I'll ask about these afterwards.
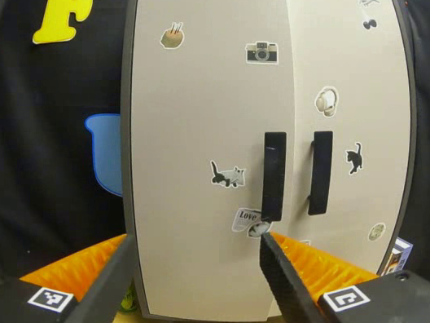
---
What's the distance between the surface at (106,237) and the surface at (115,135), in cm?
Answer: About 44.3 cm.
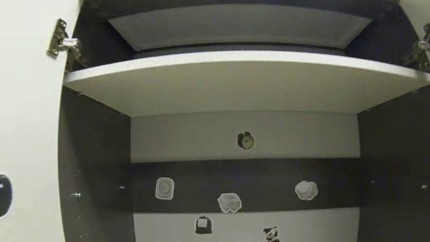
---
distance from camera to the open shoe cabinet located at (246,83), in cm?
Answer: About 37.6 cm.
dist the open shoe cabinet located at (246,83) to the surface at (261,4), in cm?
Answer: About 19.2 cm.
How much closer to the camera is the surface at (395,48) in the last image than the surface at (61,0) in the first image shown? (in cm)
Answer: 34.2 cm.
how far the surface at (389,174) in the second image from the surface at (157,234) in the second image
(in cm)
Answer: About 47.6 cm.
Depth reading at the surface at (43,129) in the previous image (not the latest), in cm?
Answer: About 77.4 cm.
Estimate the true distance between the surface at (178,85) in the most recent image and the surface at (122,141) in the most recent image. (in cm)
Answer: About 18.9 cm.
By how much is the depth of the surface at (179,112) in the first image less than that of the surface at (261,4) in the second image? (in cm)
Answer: 5.5 cm.
